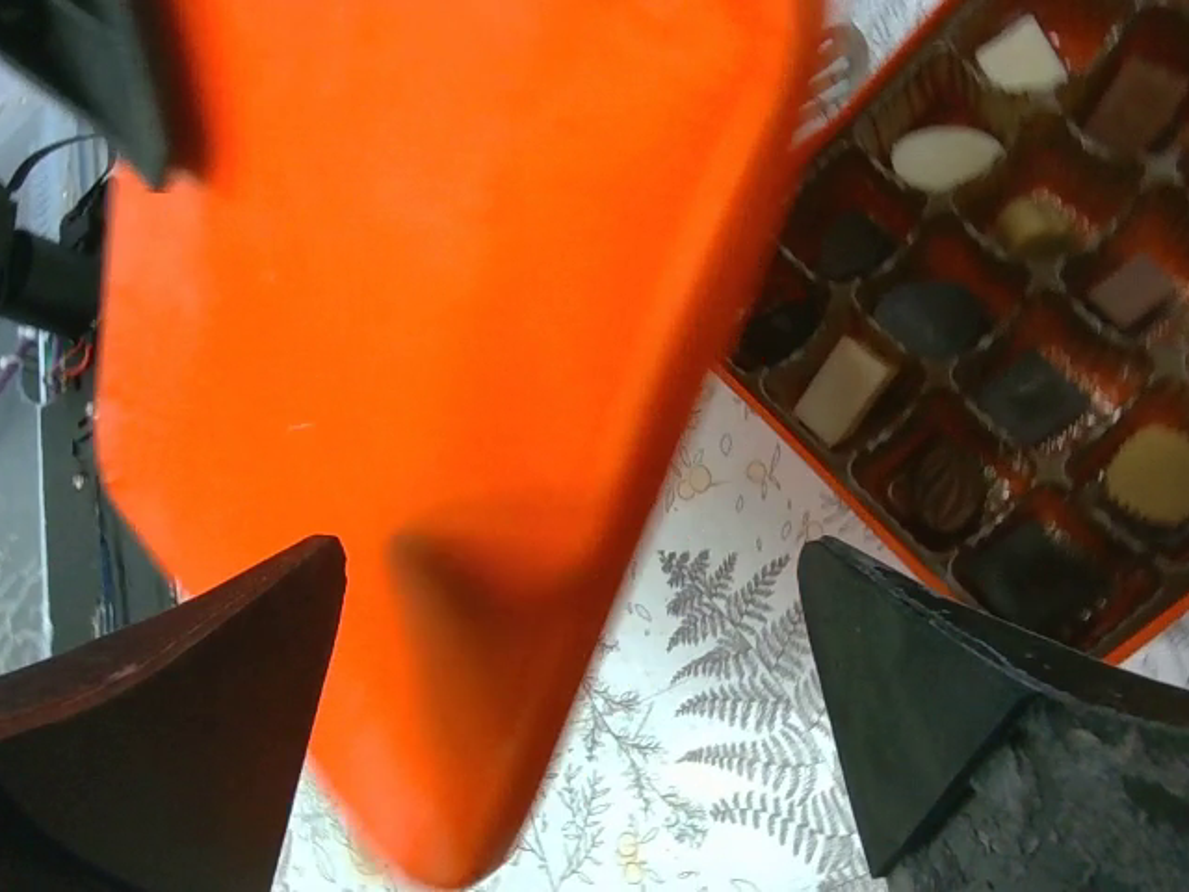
For the chocolate seen at (1030, 400) and the orange lid, which is farther from the camera? The chocolate is deeper.
How wide do my fingers need to spread to hold the chocolate seen at (1030, 400) in mm? That'd be about 24 mm.
